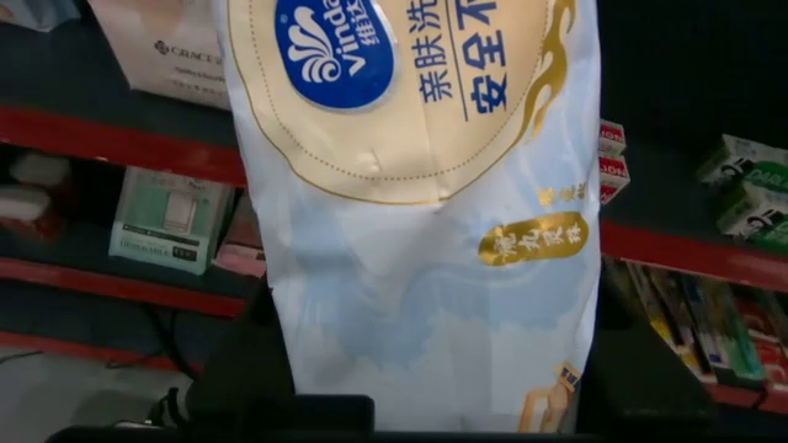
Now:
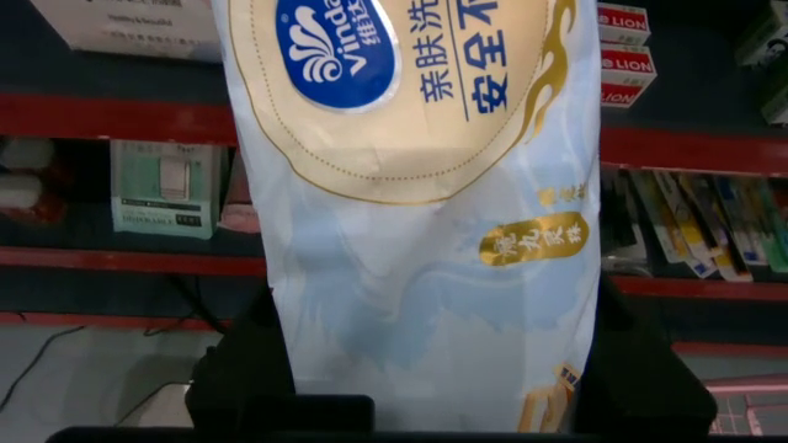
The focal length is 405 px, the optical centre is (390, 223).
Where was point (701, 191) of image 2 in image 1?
[670, 290]
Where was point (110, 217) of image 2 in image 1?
[107, 242]
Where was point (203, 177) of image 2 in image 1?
[208, 215]
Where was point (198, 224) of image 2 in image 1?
[193, 259]
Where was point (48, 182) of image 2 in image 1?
[55, 198]
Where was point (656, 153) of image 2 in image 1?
[628, 246]
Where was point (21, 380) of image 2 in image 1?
out of view
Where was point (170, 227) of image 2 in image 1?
[165, 257]
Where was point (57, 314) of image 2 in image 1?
[19, 334]
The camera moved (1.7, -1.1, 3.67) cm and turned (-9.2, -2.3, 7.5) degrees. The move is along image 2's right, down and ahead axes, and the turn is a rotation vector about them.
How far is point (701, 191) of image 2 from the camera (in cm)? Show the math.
Same point in image 1: (670, 290)
Lens distortion: small
With the camera's turn undone = (670, 290) rotated by (9.2, 2.3, -7.5) degrees = (695, 187)
Shift in x = 695 - 701 = -6 px, too small to triangulate
Estimated depth ≈ 80.4 cm
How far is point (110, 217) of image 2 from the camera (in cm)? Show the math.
Same point in image 1: (107, 242)
Lens distortion: small
With the camera's turn undone = (107, 242) rotated by (9.2, 2.3, -7.5) degrees = (132, 212)
Shift in x = 132 - 110 = 22 px
Pixels from centre = 132 - 390 = -258 px
Depth = (focal length * move right - pixels from centre * move ahead) / shift = (405 * 1.7 - (-258) * 3.67) / 22 = (688.5 - (-946.86)) / 22 = 1635.36 / 22 = 74.3 cm
